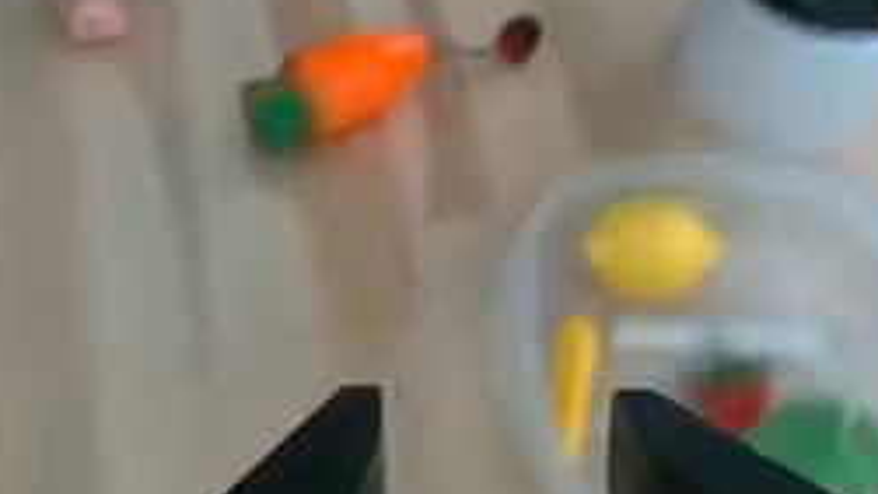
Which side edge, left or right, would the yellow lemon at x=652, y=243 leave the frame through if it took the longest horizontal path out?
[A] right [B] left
[B] left
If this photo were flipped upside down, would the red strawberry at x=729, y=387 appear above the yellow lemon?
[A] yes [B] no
[A] yes
